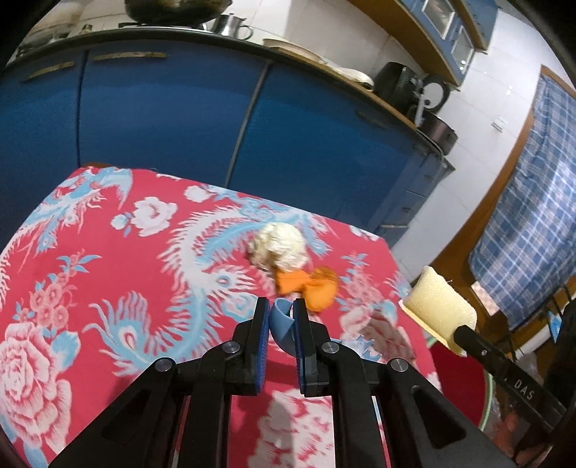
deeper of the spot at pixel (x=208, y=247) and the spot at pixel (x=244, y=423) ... the spot at pixel (x=208, y=247)
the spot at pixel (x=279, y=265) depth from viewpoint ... 22.1cm
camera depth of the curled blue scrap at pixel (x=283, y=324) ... 10.6cm
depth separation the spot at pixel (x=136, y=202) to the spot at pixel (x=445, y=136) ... 57.6cm
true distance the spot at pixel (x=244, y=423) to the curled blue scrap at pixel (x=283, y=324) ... 9.7cm
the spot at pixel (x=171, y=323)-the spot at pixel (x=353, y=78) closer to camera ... the spot at pixel (x=171, y=323)
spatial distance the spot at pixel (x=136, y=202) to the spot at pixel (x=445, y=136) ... 128.7cm
